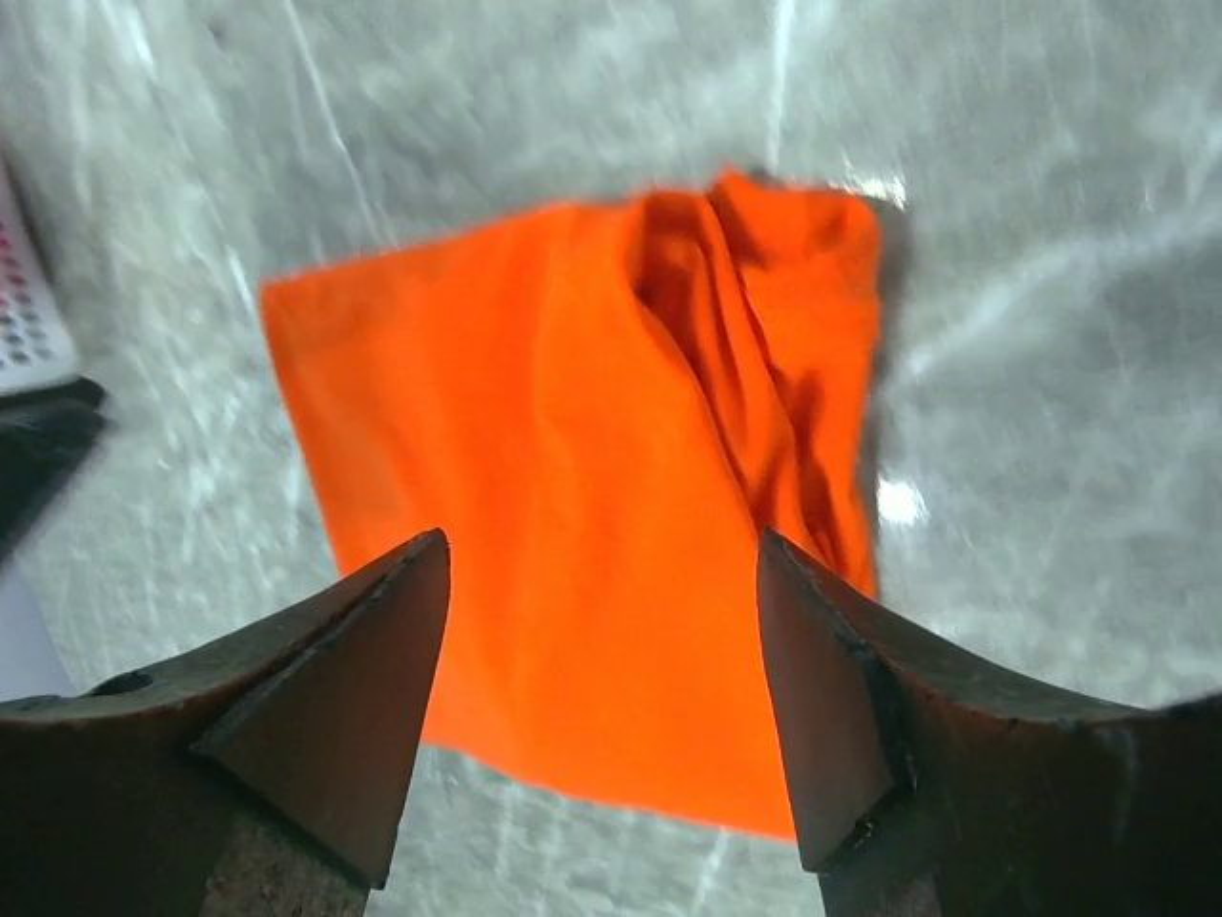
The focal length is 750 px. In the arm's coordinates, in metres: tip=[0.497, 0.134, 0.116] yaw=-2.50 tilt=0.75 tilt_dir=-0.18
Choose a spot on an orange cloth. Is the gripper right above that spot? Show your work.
Orange cloth: pixel (596, 390)
Going straight down, the gripper lands at: (747, 446)
Error right in the image: about -0.044 m
Error up in the image: about 0.012 m
Image right, in the arm's axes = (cos(yaw), sin(yaw)) = (cos(-2.50), sin(-2.50)) = (-0.801, -0.598)
Image up, in the arm's axes = (-sin(yaw), cos(yaw)) = (0.598, -0.801)
Move = error right * image right + error up * image up = -0.044 * (-0.801, -0.598) + 0.012 * (0.598, -0.801) = (0.042, 0.017) m
New position = tip + move = (0.497, 0.134) + (0.042, 0.017) = (0.539, 0.151) m
Distance to move = sqrt(0.042^2 + 0.017^2) = 0.045 m
Lined up (within 0.02 m)? 0.045 >= 0.02, so no
